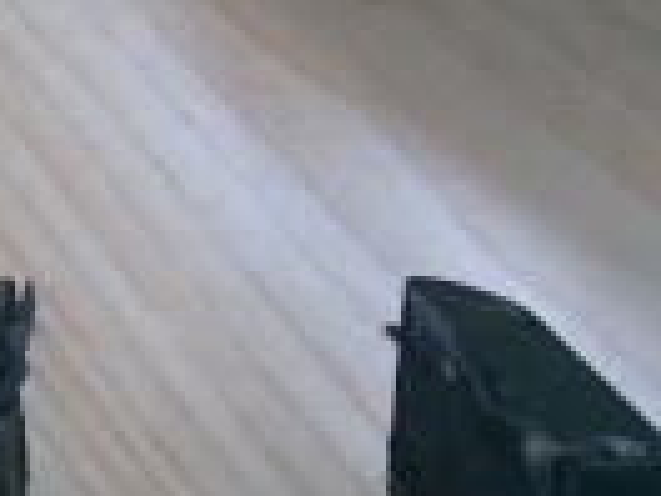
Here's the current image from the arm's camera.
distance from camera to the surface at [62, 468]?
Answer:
6.1 inches.
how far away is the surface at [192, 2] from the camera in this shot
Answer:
7.1 inches.
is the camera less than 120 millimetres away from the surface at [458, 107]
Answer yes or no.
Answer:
No.
